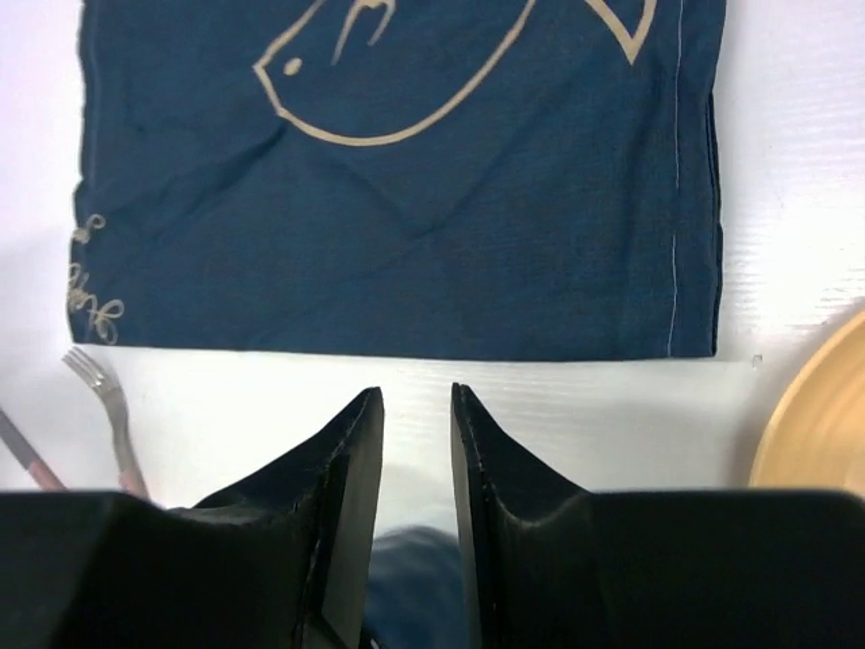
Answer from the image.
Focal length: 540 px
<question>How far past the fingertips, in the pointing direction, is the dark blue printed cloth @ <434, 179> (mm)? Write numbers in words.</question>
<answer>One hundred forty-five millimetres</answer>
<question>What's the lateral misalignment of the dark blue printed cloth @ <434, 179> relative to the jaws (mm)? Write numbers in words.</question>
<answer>Six millimetres right</answer>
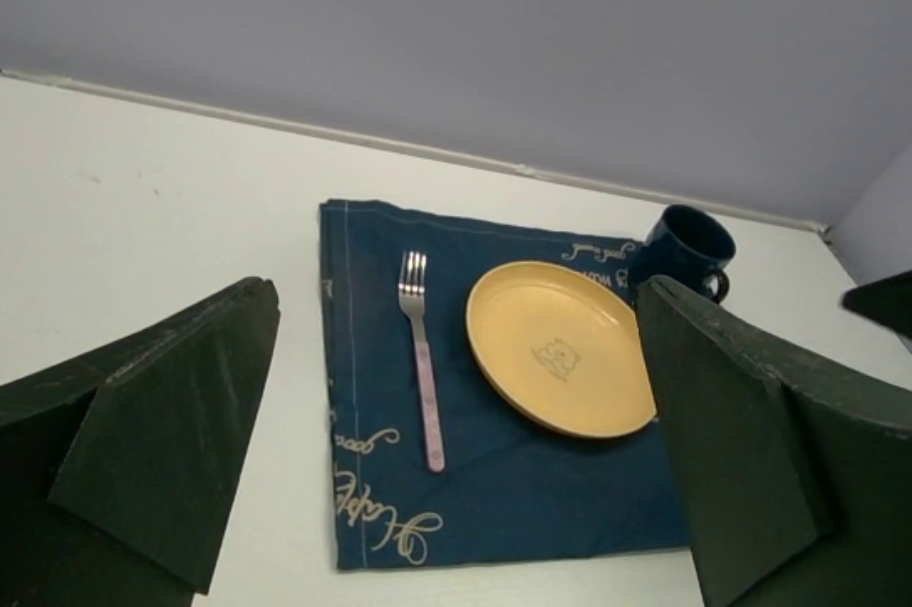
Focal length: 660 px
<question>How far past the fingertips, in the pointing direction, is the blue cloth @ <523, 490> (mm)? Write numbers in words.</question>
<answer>Sixty-seven millimetres</answer>
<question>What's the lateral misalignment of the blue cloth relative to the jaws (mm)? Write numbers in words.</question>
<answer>Thirty-seven millimetres right</answer>
